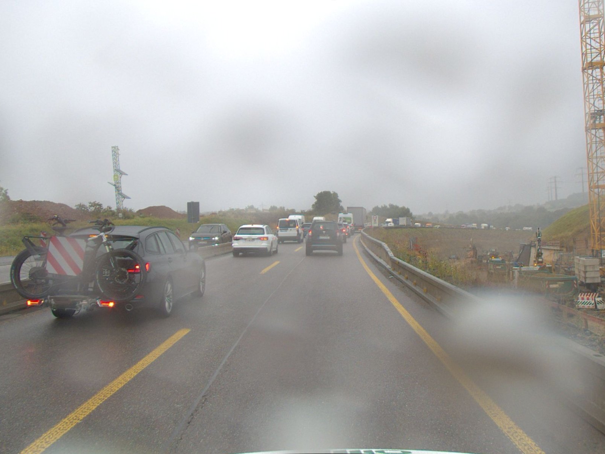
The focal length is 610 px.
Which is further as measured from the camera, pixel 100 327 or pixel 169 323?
pixel 169 323

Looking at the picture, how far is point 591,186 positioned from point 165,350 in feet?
172

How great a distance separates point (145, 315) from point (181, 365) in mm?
829

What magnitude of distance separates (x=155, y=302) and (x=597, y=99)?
169 ft

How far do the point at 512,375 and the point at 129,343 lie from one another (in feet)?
16.2

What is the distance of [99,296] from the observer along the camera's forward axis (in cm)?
814

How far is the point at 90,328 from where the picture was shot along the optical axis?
26.6ft

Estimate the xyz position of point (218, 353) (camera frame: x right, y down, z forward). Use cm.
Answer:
(-102, 147, 748)

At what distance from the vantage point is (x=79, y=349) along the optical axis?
796cm

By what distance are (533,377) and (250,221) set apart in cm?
2170

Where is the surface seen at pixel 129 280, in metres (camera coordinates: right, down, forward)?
(-2.32, 0.69, 8.32)

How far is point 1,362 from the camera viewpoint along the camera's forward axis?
25.3 ft

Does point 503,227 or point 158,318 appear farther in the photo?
point 158,318

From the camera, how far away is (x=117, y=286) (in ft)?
28.1

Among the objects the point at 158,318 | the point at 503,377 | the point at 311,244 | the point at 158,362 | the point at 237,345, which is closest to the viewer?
the point at 503,377

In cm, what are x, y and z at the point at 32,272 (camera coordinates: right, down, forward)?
(-347, 56, 804)

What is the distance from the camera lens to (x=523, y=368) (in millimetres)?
6202

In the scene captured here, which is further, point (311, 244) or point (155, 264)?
point (311, 244)

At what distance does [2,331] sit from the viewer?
780 centimetres

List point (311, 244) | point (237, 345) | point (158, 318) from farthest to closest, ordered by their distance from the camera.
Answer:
point (311, 244), point (158, 318), point (237, 345)

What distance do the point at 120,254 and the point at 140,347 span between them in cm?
121

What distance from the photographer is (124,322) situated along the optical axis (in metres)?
8.30

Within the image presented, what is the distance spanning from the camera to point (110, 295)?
8.34 metres
